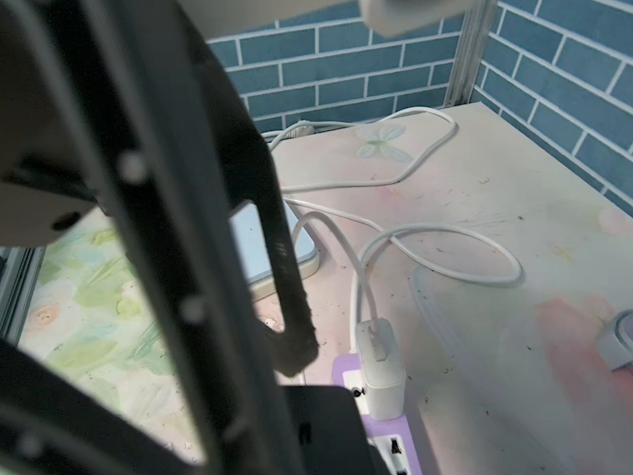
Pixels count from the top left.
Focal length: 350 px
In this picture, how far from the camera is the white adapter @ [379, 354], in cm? ~23.0 centimeters
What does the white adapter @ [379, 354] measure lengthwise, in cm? ~6.3 centimeters
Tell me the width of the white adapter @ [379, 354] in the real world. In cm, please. ~2.7 centimeters
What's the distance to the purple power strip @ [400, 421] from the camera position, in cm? ~26.2 centimeters
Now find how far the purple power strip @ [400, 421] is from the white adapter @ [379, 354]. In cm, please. ~6.7 centimeters
